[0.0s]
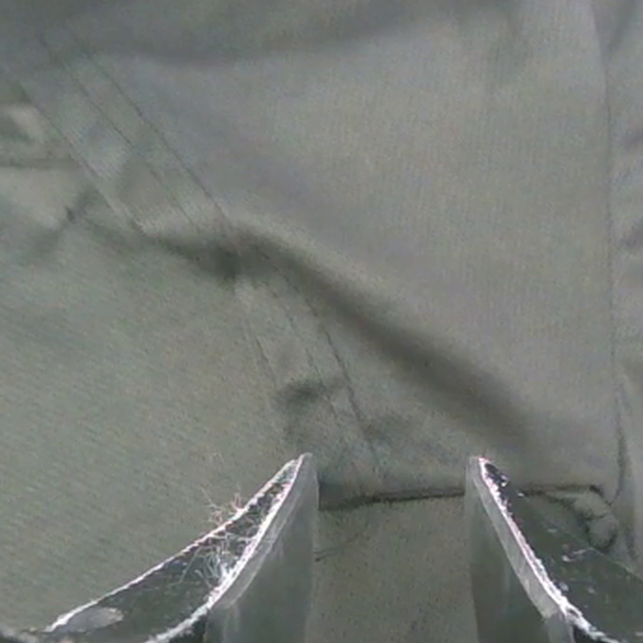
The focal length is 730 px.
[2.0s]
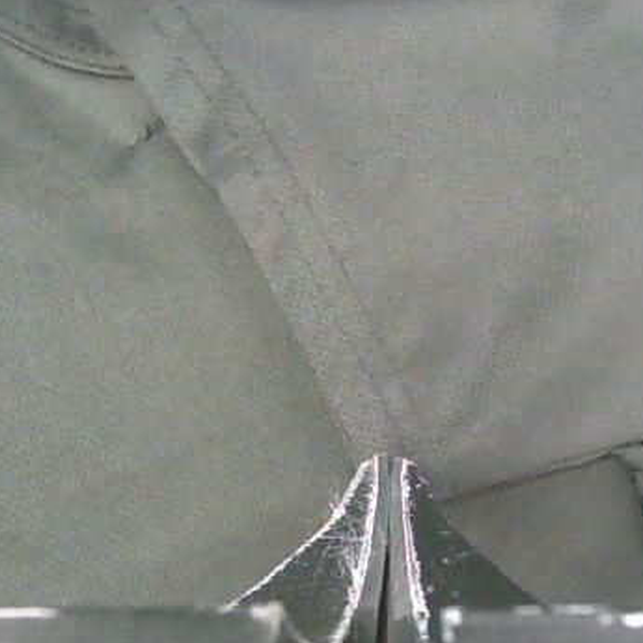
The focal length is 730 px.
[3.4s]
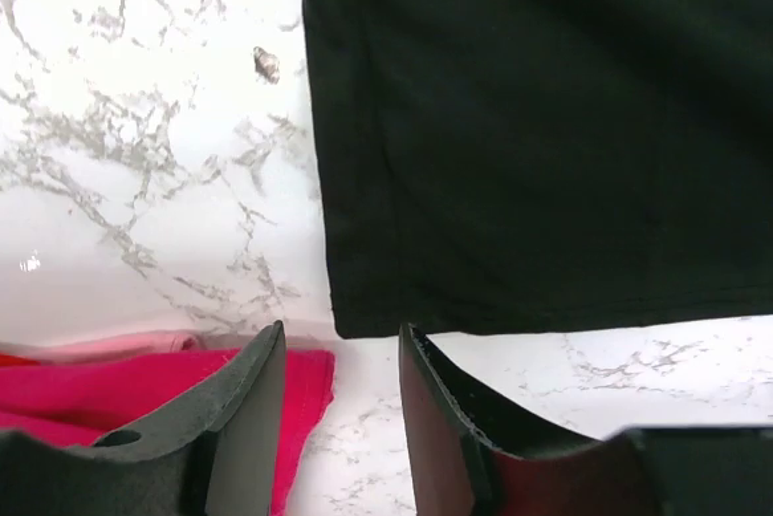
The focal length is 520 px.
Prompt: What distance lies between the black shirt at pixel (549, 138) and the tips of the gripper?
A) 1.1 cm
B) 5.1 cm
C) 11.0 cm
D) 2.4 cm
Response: C)

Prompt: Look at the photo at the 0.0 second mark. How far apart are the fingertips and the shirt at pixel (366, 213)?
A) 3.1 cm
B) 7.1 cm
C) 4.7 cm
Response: B)

